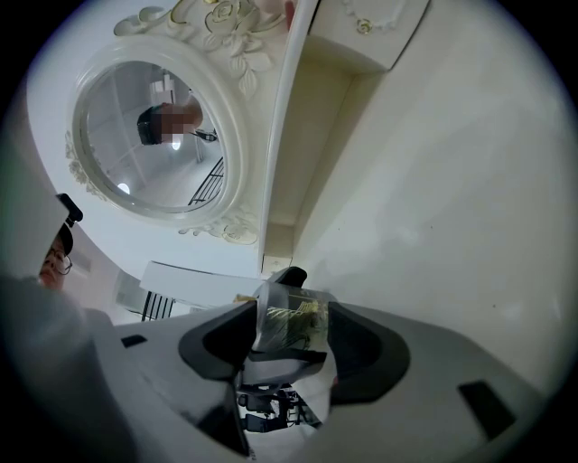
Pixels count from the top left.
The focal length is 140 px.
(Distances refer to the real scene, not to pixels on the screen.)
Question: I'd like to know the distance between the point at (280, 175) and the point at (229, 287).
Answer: 103.2 centimetres

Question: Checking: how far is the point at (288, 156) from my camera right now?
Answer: 24.7 centimetres

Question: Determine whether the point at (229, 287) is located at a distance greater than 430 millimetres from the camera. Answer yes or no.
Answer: yes

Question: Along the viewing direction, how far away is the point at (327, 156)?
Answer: 21.5 centimetres

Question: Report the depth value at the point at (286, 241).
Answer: 36.7 centimetres

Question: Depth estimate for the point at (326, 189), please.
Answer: 20.6 centimetres

